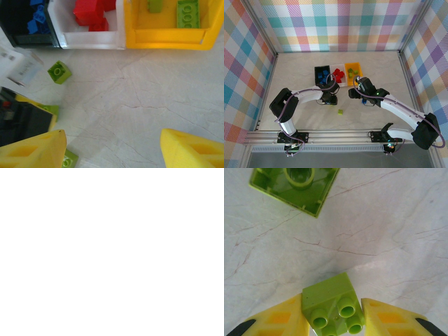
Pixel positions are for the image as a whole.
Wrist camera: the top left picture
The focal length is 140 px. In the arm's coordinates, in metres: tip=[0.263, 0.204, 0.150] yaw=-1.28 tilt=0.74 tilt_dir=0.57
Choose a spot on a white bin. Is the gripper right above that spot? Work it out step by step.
White bin: at (91, 37)
Spot straight below the gripper: (133, 126)
Offset right in the picture ≈ -0.058 m
Offset up in the picture ≈ 0.142 m
Picture right, in the arm's axes = (cos(yaw), sin(yaw)) = (cos(-1.28), sin(-1.28)) = (0.287, -0.958)
Picture up, in the arm's axes = (-sin(yaw), cos(yaw)) = (0.958, 0.287)
Move = offset right × picture right + offset up × picture up = -0.058 × (0.287, -0.958) + 0.142 × (0.958, 0.287) = (0.119, 0.096) m
Goal = tip + move = (0.263, 0.204) + (0.119, 0.096) = (0.382, 0.300) m
Length of the move = √(0.119² + 0.096²) = 0.153 m
Lined up (within 0.02 m)? 0.153 ≥ 0.02, so no
